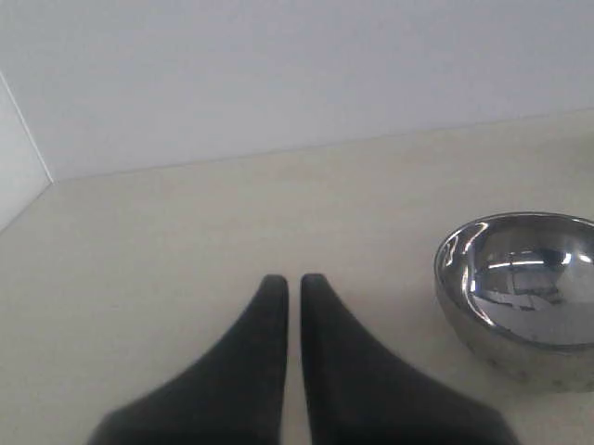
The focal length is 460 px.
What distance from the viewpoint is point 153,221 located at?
1.906 feet

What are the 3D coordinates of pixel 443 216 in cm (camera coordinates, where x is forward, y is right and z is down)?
(48.6, 15.7, 1.5)

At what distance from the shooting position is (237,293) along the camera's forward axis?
0.431 metres

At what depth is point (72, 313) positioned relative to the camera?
446mm

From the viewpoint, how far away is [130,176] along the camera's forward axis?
0.716 metres

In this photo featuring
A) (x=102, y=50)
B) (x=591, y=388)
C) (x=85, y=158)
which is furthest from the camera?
(x=85, y=158)

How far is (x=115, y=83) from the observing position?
2.149 ft

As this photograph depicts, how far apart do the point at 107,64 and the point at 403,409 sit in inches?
26.66

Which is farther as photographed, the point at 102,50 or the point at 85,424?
the point at 102,50

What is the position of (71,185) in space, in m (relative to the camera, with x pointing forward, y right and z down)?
(0.725, -0.353, -0.025)

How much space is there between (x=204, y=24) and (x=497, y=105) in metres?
0.432

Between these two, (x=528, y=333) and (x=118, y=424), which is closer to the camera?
(x=118, y=424)

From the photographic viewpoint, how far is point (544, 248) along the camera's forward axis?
1.229 feet

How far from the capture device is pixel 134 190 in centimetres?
67.1

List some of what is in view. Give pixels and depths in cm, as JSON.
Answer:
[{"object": "shiny bowl", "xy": [523, 295], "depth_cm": 36.1}]

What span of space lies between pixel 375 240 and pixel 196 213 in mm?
237

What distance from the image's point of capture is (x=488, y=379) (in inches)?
12.23
